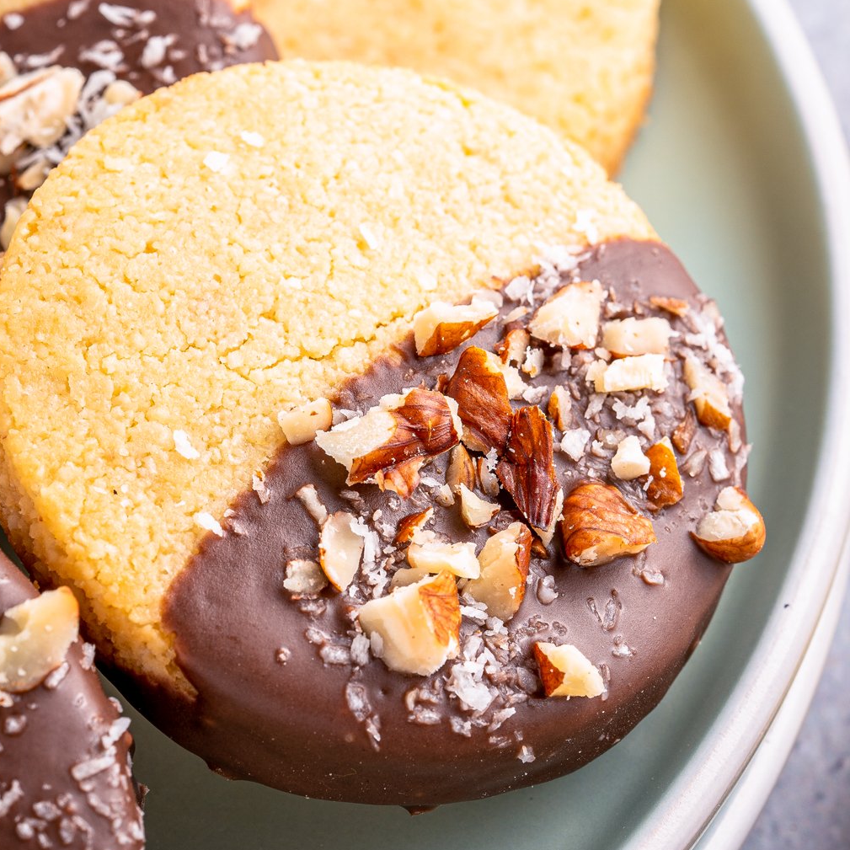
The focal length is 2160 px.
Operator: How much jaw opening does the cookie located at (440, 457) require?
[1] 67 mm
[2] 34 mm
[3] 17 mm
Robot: [1]
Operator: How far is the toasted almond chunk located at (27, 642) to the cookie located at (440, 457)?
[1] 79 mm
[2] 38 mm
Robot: [2]
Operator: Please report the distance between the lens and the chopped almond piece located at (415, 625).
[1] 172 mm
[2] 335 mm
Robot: [1]
